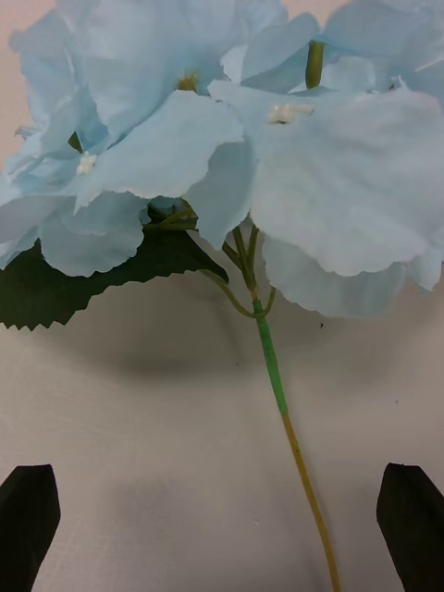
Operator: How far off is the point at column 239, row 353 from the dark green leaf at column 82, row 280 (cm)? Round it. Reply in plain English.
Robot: About 8 cm.
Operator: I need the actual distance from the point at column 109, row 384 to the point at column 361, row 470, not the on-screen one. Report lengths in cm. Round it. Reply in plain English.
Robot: roughly 11 cm
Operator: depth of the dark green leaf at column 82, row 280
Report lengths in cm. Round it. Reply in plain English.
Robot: 10 cm or so.
